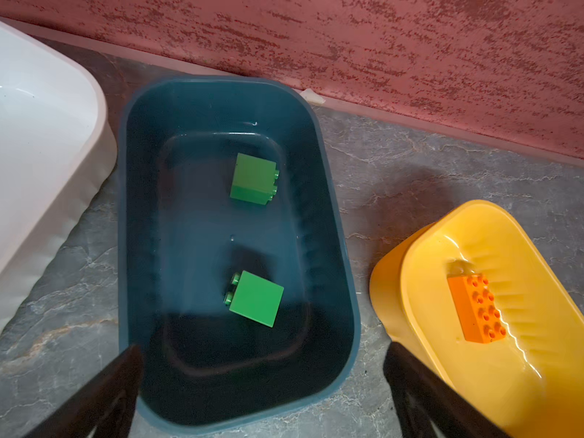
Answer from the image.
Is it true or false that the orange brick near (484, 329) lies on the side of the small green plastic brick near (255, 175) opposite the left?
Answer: true
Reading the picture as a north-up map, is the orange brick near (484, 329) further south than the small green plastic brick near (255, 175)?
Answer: yes
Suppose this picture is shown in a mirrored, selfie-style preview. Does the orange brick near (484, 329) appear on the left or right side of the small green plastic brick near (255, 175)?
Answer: left
